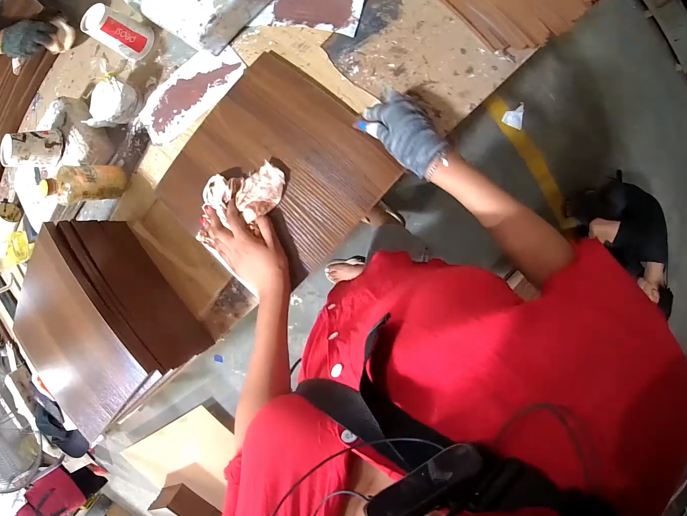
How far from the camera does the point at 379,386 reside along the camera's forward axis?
0.697ft

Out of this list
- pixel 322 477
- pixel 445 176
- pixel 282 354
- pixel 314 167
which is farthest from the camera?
pixel 314 167

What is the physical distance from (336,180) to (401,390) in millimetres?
360

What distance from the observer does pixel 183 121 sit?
1.609 feet

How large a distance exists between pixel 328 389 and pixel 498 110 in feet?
5.161

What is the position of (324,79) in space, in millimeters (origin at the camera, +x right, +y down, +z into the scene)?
(-24, -303, 470)

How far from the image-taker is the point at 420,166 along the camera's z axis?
0.368 meters

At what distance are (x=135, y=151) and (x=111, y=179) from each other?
8.1 centimetres

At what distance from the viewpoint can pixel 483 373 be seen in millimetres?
169

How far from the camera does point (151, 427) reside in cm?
171.3

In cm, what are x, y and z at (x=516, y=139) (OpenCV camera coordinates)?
(89.1, -57.8, 132.3)

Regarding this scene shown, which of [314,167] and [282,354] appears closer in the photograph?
[282,354]

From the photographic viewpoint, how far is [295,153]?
1.573 feet

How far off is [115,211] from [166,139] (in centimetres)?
20.2

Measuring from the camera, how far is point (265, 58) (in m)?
0.451

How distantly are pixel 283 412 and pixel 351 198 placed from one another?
0.337m

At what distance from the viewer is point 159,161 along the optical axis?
507 mm

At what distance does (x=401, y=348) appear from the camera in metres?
0.212

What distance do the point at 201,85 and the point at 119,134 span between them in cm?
21.9

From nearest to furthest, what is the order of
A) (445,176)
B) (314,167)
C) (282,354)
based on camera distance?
(445,176) < (282,354) < (314,167)

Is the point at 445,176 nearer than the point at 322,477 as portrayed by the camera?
No

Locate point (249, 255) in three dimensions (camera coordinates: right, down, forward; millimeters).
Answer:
(-142, -3, 463)
